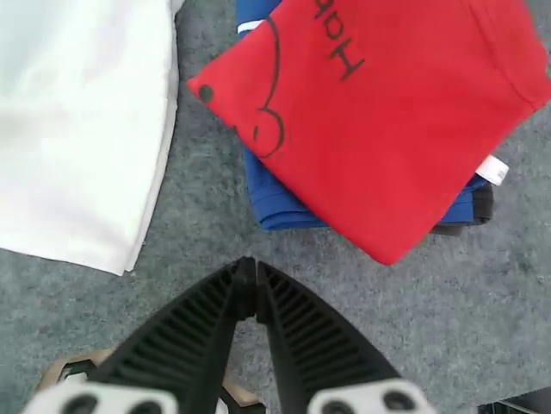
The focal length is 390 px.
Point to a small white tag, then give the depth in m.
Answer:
[492,169], 0.222 m

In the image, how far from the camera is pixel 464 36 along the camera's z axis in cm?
21.6

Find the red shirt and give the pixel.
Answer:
[405, 147]

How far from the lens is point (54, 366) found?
0.226 metres

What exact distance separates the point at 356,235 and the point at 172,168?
4.61 inches

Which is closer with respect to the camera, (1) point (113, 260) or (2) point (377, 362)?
(2) point (377, 362)

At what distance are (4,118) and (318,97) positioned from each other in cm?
17.3

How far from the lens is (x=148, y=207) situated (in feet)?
0.766

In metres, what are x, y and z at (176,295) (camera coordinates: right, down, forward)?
(-0.067, 0.054, 0.239)

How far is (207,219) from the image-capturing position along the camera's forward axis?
0.241 meters

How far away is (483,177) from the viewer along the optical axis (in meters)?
0.222

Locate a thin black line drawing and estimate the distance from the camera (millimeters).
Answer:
[278, 59], 199 millimeters

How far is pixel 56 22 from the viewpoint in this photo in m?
0.217

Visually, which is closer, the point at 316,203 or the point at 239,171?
the point at 316,203

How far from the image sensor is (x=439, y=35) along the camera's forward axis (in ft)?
0.706

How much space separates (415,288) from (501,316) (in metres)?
0.077

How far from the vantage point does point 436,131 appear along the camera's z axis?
217 mm

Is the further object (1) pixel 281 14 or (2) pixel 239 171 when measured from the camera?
(2) pixel 239 171

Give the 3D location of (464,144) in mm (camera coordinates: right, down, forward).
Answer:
(100, -35, 216)
